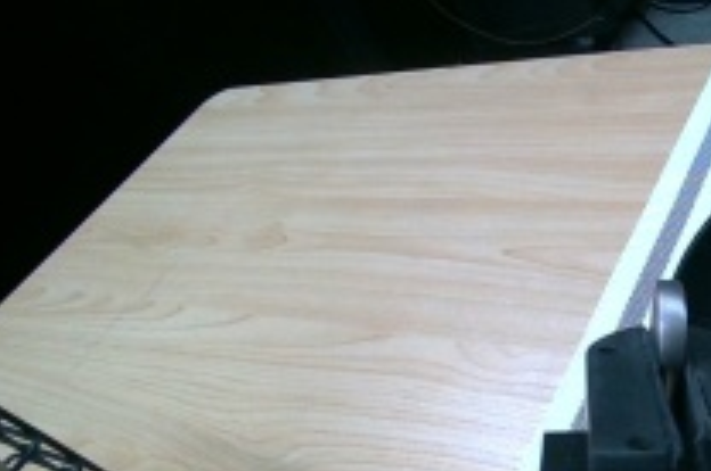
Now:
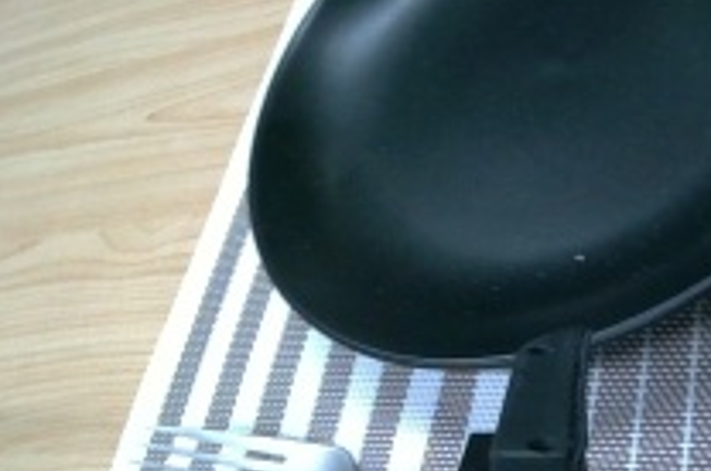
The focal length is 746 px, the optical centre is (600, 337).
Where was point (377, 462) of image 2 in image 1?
out of view
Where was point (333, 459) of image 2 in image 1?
out of view
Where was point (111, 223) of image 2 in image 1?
[468, 338]
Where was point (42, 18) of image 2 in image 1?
[395, 138]
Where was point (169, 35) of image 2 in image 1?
[525, 183]
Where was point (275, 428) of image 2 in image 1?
out of view
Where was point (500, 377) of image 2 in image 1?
out of view
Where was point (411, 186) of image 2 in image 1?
out of view
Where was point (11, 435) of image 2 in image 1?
out of view
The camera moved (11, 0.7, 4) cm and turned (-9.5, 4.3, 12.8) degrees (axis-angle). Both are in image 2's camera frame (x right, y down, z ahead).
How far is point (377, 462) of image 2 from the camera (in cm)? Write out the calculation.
In image 1: out of view, so can't triangulate
Depth ≈ 20.6 cm
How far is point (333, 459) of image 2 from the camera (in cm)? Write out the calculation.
In image 1: out of view, so can't triangulate
Depth ≈ 20.9 cm
